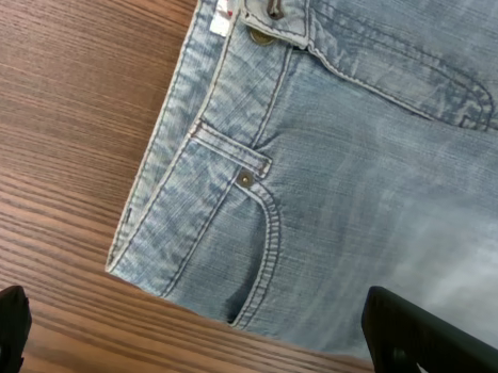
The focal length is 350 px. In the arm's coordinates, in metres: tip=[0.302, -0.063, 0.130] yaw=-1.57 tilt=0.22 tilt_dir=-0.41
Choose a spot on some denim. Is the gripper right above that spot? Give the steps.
Denim: at (370, 115)
Spot straight below the gripper: (179, 187)
Error right in the picture ≈ 0.122 m
Error up in the picture ≈ 0.044 m
Picture right, in the arm's axes = (cos(yaw), sin(yaw)) = (cos(-1.57), sin(-1.57)) = (0.001, -1.000)
Picture up, in the arm's axes = (-sin(yaw), cos(yaw)) = (1.000, 0.001)
Move = error right · picture right + error up · picture up = 0.122 · (0.001, -1.000) + 0.044 · (1.000, 0.001) = (0.044, -0.122) m
New position = tip + move = (0.302, -0.063) + (0.044, -0.122) = (0.346, -0.185) m
Length of the move = √(0.044² + (-0.122)²) = 0.130 m
Lined up (within 0.02 m)? 0.130 ≥ 0.02, so no
